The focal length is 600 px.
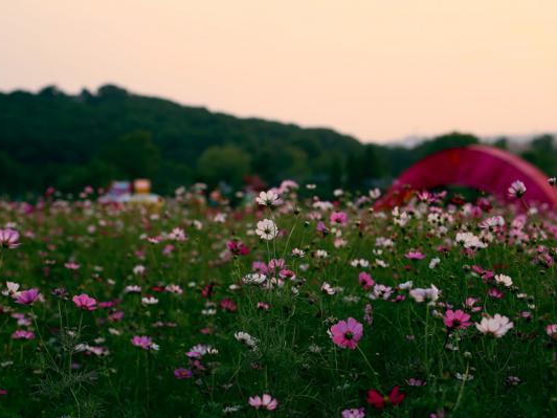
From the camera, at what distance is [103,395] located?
3449 millimetres

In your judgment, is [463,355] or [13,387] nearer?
[463,355]

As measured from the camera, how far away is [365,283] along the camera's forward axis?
3.51 m

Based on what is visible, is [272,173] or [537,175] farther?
[272,173]

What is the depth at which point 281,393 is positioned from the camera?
270cm

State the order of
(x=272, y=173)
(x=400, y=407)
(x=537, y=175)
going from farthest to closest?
(x=272, y=173) → (x=537, y=175) → (x=400, y=407)

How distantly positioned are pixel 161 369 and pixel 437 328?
5.93 ft

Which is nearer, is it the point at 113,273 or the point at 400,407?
the point at 400,407

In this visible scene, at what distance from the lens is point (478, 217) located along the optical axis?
4.73 meters

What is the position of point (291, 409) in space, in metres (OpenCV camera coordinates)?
(0.06, 0.90, 2.71)

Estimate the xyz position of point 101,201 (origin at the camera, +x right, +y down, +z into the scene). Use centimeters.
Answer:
(-303, -12, 1027)

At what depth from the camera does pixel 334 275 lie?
4.03 metres

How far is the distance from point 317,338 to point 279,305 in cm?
34

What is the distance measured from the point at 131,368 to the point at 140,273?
5.32ft

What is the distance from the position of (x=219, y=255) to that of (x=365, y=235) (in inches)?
85.6

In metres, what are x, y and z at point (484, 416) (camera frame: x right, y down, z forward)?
(0.78, 0.78, 2.29)

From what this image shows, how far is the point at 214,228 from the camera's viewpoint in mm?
7007

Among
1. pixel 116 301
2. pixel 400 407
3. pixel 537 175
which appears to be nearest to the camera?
pixel 400 407

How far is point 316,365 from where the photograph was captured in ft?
9.47

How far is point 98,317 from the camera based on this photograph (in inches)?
197

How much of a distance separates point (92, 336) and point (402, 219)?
242cm

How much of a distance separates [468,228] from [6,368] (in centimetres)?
314

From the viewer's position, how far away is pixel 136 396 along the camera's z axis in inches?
134
